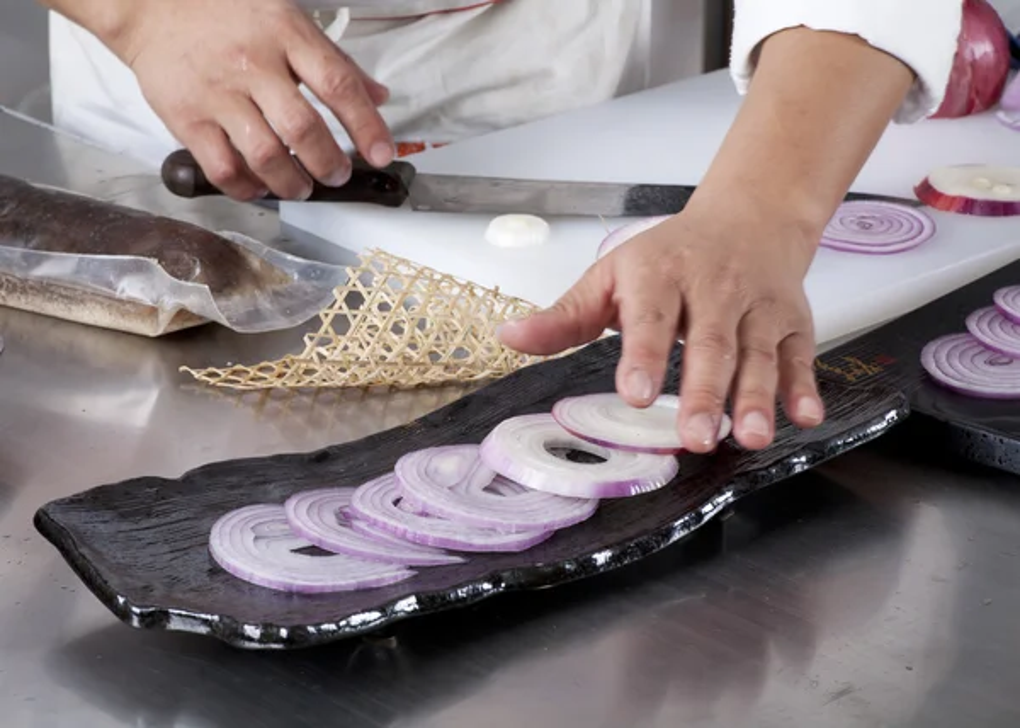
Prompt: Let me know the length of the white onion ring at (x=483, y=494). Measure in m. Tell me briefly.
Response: That's around 0.075 metres.

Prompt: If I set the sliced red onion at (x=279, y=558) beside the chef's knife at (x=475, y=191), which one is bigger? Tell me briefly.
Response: The chef's knife, by longest dimension.

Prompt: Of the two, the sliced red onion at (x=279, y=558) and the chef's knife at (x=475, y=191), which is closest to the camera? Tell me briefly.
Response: The sliced red onion.

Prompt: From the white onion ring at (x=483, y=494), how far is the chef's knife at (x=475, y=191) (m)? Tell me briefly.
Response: I get 0.351 metres.

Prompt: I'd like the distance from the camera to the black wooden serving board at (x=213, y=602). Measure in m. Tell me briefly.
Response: Estimated at 0.857 metres.

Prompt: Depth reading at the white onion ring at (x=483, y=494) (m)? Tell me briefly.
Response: Estimated at 0.920 metres.

